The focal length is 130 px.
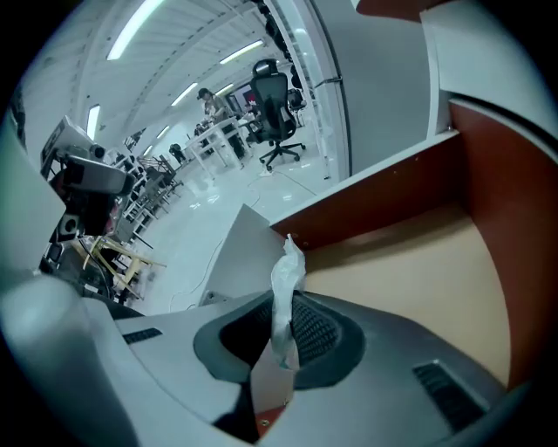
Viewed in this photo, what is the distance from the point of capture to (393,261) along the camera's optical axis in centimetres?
14.5

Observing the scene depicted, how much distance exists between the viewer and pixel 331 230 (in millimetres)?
196

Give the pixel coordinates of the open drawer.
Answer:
(410, 271)

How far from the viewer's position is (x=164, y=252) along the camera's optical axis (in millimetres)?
1460

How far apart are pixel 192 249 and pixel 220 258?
1437 mm

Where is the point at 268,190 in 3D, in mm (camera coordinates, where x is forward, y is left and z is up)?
(1370, 118, 365)

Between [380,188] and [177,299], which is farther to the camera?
[177,299]

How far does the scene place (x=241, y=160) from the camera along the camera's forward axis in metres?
2.527

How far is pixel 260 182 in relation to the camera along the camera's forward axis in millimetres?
1553

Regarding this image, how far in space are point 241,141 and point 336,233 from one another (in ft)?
9.660

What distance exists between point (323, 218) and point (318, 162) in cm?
144.3

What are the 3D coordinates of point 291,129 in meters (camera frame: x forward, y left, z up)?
(1.360, -0.138, 1.135)

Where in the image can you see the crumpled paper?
(288, 275)

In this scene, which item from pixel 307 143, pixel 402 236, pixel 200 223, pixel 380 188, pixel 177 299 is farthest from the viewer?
pixel 307 143

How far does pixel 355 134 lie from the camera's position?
38.4 cm

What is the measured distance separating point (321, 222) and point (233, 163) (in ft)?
9.584

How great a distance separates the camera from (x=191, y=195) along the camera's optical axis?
2364 millimetres

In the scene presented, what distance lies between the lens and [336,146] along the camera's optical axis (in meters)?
0.442

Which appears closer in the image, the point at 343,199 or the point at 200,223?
the point at 343,199
